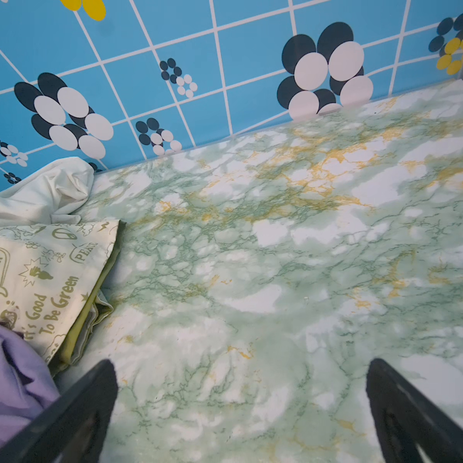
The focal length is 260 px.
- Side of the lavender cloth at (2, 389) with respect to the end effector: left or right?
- From what I can see, left.
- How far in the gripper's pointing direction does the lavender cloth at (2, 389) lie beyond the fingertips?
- It's 98 mm.
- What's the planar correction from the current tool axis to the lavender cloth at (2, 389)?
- It's 230 mm to the left and 161 mm down.
